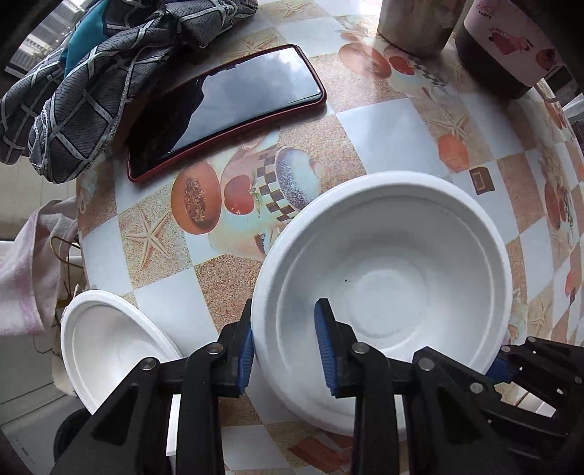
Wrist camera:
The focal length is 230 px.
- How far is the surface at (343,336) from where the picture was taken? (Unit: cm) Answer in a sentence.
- The z-distance from the camera to the surface at (343,336) is 8.4 centimeters.
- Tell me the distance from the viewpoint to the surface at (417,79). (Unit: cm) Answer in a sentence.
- Looking through the camera, the surface at (417,79) is about 12.1 centimeters away.
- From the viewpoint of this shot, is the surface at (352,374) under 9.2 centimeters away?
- yep
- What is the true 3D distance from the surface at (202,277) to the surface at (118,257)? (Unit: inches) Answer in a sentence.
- A string stretched from the surface at (202,277) to the surface at (118,257) would measure 3.4 inches.
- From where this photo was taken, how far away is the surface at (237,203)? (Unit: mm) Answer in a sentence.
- The range from the camera to the surface at (237,203) is 137 millimeters.
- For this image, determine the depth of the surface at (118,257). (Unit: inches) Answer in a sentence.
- The surface at (118,257) appears at a camera distance of 5.8 inches.
